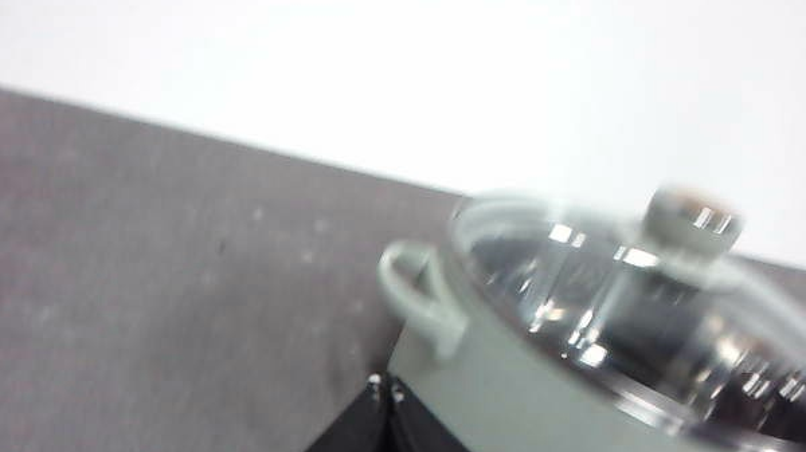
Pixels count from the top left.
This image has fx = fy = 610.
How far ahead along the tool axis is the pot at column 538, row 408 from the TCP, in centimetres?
roughly 11.3 cm
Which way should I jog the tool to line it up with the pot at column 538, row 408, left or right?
right
